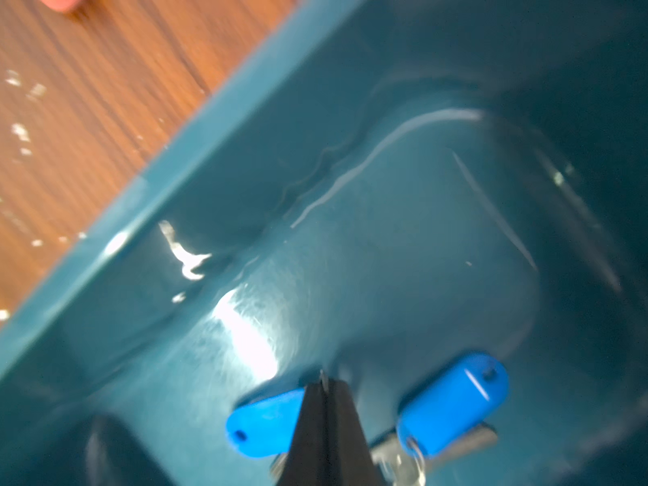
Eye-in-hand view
- For this image, determine the depth of the surface at (559, 199).
- About 10.0 cm from the camera.
- Depth estimate for the surface at (398, 231), please.
- Looks like 10.6 cm.
- How far from the camera would you say the surface at (103, 77) is?
- It's about 10.6 cm away.
